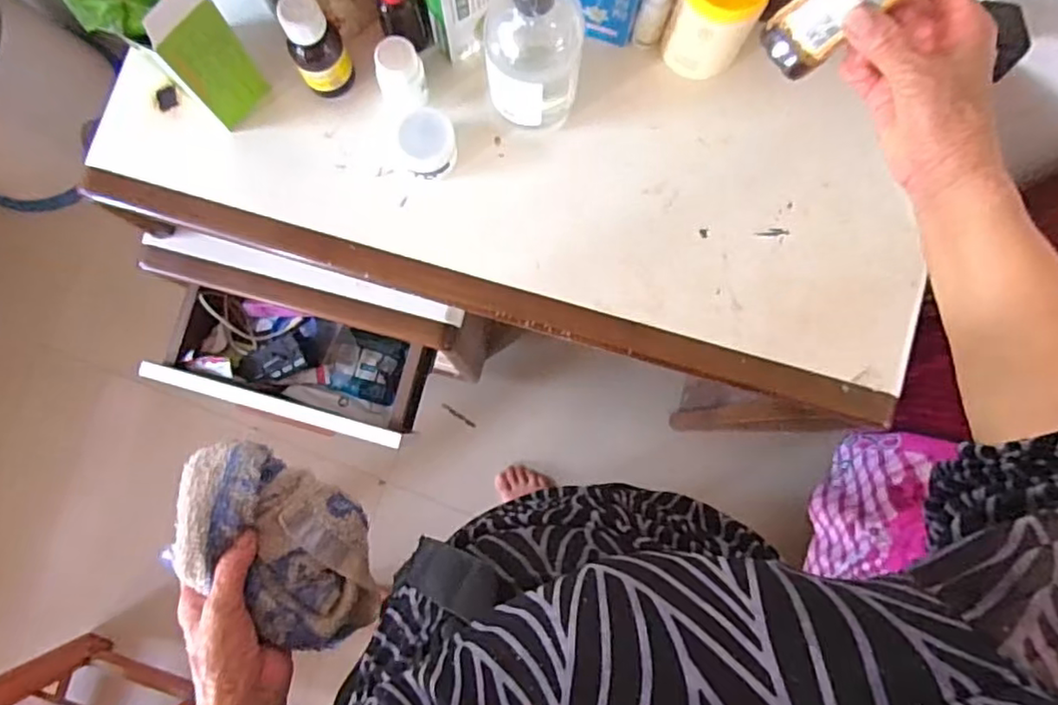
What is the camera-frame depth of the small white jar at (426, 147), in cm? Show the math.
Edges: (427, 106), (426, 178)
True span across the view ≈ 6.5 cm
Span in the image = √((427 - 426)² + (178 - 106)²) = 72 px
Focal length ≈ 630 px
Distance = focal length × true span / span in the image = 630 × 6.5 / 72 = 56.9 cm
